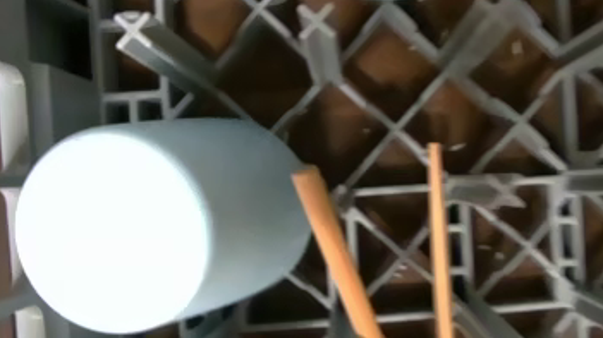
**Point (399,28) and point (373,187): distance? [millimeters]**
71mm

**Report the depth value at point (399,28). [millimeters]**
245mm

**Depth estimate for point (432,83), please. [millimeters]**
248mm

**distance from camera to point (440,47)? [millimeters]**
244mm

**what is distance between point (440,47) and point (385,23)
[millimeters]**
27mm

